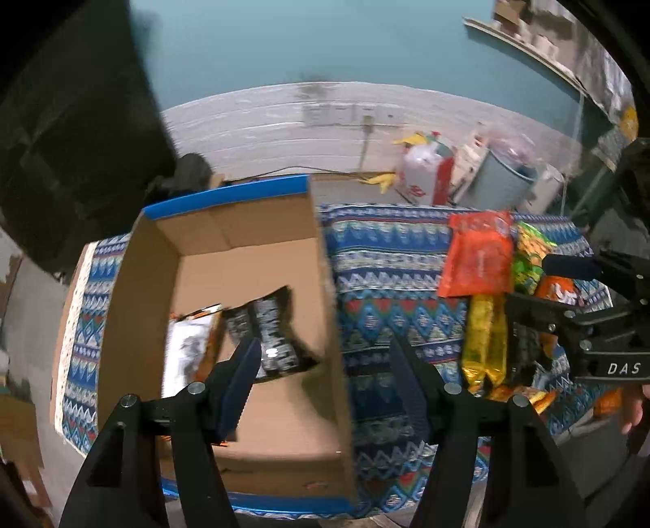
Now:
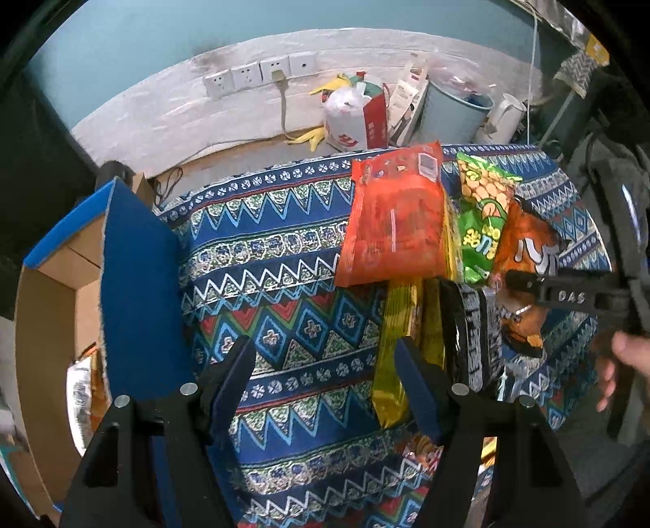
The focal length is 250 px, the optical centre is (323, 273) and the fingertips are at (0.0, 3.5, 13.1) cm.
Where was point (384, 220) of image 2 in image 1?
[475, 257]
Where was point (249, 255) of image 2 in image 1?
[383, 263]
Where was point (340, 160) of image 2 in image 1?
[442, 211]
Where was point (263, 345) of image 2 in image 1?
[393, 325]
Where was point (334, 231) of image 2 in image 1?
[437, 259]
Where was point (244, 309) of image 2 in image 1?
[381, 299]
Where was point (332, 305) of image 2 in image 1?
[435, 307]
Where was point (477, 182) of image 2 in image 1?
[528, 241]
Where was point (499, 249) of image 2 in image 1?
[538, 288]
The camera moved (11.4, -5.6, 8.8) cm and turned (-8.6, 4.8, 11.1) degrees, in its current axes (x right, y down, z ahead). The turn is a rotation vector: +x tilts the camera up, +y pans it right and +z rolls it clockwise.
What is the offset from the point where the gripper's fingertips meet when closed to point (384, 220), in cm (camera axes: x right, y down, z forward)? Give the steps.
In image 1: (475, 257)
Lens distortion: too large to triangulate
Depth ≈ 20.4 cm
Right of the camera ≈ 5.2 cm
Down from the camera ≈ -4.5 cm
Offset = (right, down, depth) - fingertips = (5.2, -4.5, 20.4) - (0.0, 3.5, 13.1) = (5.2, -8.0, 7.3) cm
Between the fingers? no
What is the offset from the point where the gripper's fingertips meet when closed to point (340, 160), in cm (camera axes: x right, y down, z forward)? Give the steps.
In image 1: (442, 211)
Lens distortion: too large to triangulate
Depth ≈ 26.5 cm
Right of the camera ≈ 2.0 cm
Down from the camera ≈ -13.0 cm
Offset = (right, down, depth) - fingertips = (2.0, -13.0, 26.5) - (0.0, 3.5, 13.1) = (2.0, -16.5, 13.4) cm
Between the fingers? no
